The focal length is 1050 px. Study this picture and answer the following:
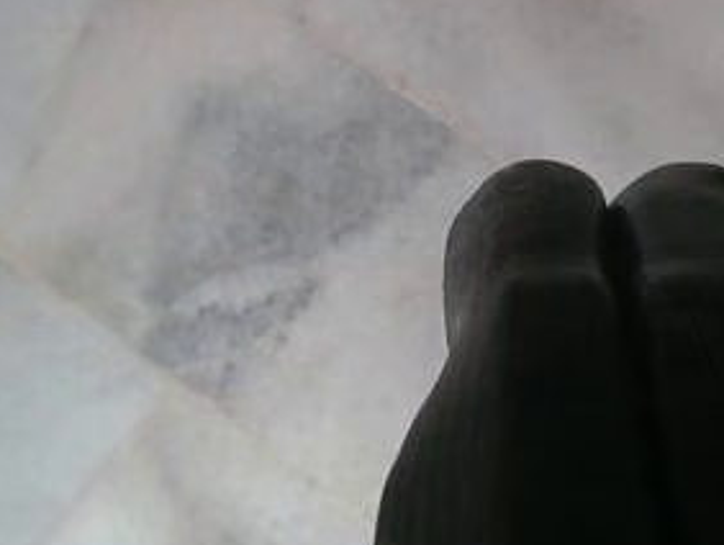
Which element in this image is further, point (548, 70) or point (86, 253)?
point (86, 253)

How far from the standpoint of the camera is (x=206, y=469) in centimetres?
72.2

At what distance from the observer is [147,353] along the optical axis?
722 millimetres

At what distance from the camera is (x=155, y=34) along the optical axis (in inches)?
26.85

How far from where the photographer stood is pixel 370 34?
636mm

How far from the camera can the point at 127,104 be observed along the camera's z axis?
27.43 inches

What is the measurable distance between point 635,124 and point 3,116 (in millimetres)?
412

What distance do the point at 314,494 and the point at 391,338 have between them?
11.6 centimetres

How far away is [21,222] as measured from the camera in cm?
73.7

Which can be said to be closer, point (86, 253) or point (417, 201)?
point (417, 201)

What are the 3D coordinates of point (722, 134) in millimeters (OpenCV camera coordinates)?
(205, -78, 578)

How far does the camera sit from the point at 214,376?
0.71 metres

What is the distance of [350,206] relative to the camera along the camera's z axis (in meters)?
0.66

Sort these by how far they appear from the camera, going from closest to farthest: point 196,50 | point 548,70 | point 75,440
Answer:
point 548,70
point 196,50
point 75,440

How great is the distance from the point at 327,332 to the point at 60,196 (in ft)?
0.65

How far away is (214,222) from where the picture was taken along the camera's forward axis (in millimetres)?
691

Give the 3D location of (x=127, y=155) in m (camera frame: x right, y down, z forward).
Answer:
(-0.147, -0.076, 0.703)

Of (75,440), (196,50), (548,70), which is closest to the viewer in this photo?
(548,70)

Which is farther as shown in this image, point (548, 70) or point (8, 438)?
point (8, 438)

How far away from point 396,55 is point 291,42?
0.221ft

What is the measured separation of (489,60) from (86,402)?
35.1 cm

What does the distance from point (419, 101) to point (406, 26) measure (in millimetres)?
45

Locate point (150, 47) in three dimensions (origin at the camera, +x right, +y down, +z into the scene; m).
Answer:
(-0.132, -0.142, 0.685)
